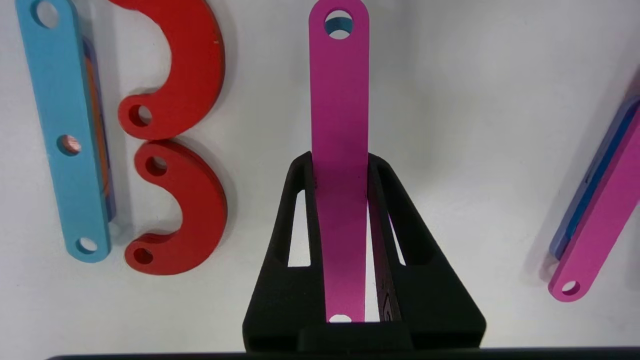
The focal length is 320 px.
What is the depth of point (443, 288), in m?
0.073
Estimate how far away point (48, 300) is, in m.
0.181
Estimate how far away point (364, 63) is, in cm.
10.3
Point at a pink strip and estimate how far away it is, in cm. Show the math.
Position in the image: (338, 59)
Edge pixels: (312, 161), (367, 161)
Size in the image = 367 − 312 = 55 px
Real size ≈ 1.9 cm
Distance = focal length × real size / size in the image = 320 × 1.9 / 55 = 11.1 cm
